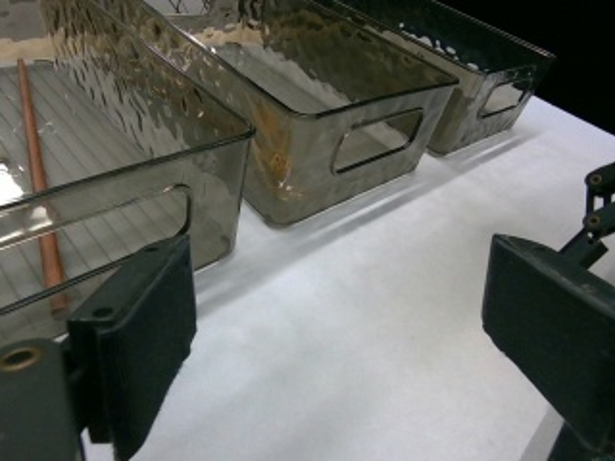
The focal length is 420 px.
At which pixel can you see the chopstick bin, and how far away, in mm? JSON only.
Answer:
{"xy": [91, 152], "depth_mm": 265}

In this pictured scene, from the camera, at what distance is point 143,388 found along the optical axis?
0.07 metres

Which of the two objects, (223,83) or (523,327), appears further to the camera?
(223,83)

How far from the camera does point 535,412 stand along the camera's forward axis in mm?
195

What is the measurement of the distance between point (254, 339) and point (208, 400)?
0.115ft

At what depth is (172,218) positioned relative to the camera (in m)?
0.20

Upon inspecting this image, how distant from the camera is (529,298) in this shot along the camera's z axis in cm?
8.0

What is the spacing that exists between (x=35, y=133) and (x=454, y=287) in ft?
0.91

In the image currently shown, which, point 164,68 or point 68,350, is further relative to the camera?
point 164,68

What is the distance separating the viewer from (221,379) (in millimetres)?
176

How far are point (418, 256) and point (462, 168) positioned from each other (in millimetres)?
135

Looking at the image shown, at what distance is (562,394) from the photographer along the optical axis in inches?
2.91

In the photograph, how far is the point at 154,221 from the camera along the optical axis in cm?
20.5

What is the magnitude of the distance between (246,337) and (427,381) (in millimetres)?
87

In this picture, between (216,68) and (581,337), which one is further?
(216,68)

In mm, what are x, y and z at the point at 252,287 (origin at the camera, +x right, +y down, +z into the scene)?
(-28, 29, 215)

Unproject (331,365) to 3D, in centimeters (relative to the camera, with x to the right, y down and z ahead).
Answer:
(1.1, 6.2, 19.1)

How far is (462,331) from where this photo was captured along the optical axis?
0.22 m
